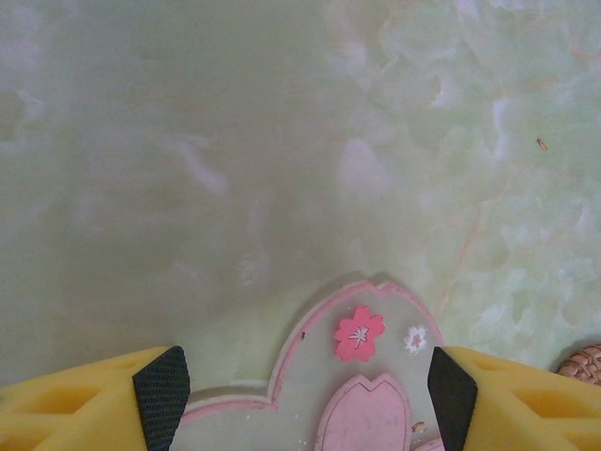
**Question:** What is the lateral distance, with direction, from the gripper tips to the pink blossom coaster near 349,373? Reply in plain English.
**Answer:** 14 millimeters right to line up with the pink blossom coaster near 349,373.

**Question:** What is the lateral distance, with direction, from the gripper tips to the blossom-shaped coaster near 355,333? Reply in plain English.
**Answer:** 16 millimeters right to line up with the blossom-shaped coaster near 355,333.

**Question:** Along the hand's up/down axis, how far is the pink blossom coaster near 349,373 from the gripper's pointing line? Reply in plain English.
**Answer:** Estimate: 25 millimeters down.

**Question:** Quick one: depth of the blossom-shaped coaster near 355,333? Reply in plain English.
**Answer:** Looks like 117 millimeters.

